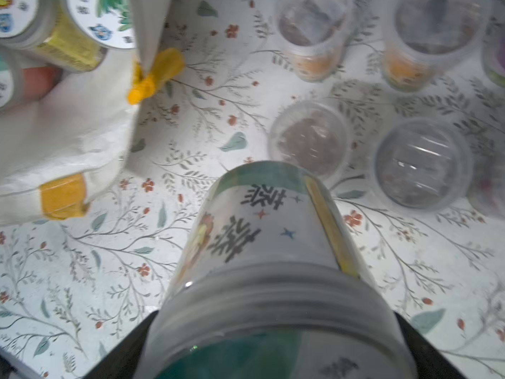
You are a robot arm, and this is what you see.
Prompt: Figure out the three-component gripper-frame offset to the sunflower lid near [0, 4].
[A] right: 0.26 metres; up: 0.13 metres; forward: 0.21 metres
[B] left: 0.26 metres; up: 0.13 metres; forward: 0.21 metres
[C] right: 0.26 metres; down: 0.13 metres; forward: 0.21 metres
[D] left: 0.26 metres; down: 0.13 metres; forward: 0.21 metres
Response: B

